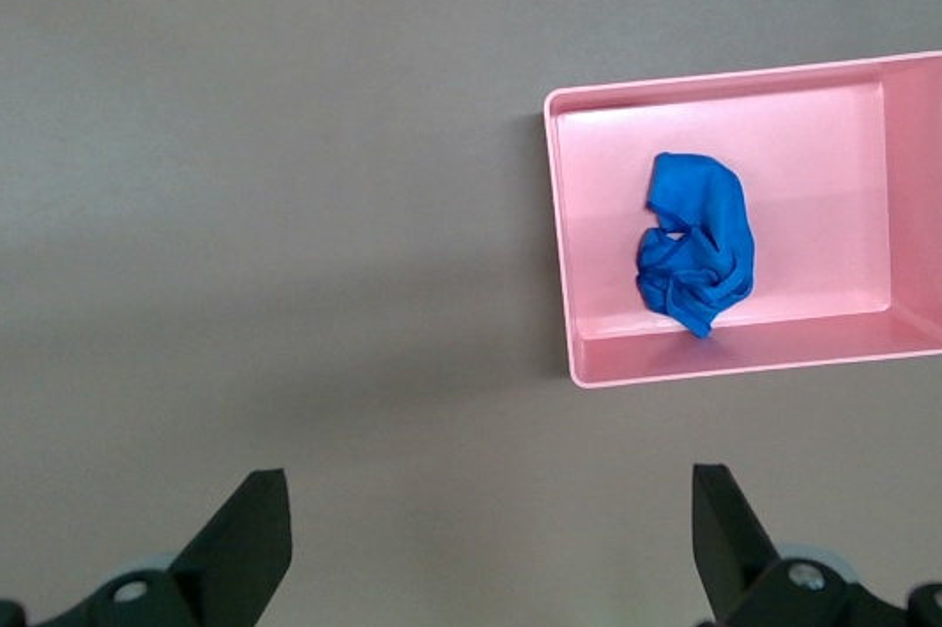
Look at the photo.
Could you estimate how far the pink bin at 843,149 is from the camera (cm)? 62.5 cm
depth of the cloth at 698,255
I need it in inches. 24.5 in
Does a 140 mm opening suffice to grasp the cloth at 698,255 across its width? yes
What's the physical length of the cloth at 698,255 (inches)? 6.0 in
